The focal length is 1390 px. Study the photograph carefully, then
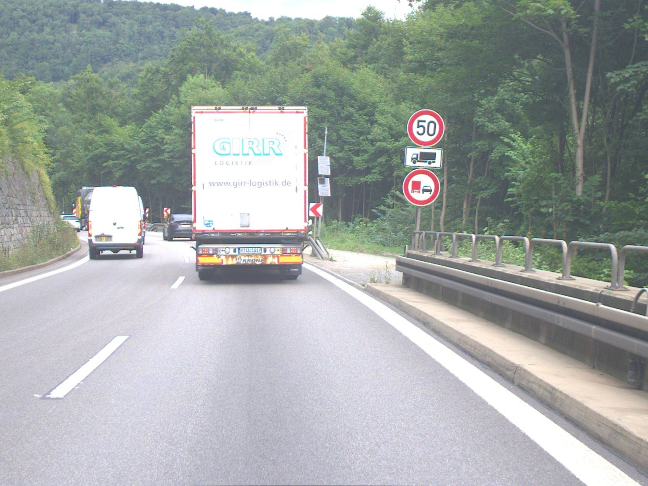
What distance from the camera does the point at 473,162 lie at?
71.9 metres

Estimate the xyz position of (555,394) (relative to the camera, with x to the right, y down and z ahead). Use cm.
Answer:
(188, 122, 1134)

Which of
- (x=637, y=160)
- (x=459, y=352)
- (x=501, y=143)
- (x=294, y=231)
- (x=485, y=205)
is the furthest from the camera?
(x=485, y=205)

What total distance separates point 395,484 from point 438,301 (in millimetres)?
14342

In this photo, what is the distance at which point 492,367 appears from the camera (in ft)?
45.9

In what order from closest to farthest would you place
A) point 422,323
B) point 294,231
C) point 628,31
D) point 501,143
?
1. point 422,323
2. point 294,231
3. point 628,31
4. point 501,143

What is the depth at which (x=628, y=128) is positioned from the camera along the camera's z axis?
34.3m

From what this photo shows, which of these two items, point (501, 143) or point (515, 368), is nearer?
point (515, 368)

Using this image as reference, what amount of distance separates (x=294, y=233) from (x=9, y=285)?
6.33 m

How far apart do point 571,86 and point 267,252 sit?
8332mm

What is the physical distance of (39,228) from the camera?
1988 inches

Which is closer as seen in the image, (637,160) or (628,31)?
(637,160)

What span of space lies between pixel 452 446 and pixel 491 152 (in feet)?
184

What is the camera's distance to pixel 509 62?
1443 inches

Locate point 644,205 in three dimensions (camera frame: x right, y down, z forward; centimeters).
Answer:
(665, -77, 2889)

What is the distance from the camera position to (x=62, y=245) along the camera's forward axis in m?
48.6

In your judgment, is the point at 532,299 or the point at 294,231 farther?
the point at 294,231

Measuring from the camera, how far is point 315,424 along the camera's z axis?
10.2 metres

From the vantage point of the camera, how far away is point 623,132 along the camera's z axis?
3161cm

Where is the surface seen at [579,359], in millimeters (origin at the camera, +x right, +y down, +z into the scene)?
(2434, 1101, 13295)

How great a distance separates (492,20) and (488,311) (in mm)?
15625

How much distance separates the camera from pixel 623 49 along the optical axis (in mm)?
31746

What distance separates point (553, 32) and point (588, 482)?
25407 millimetres
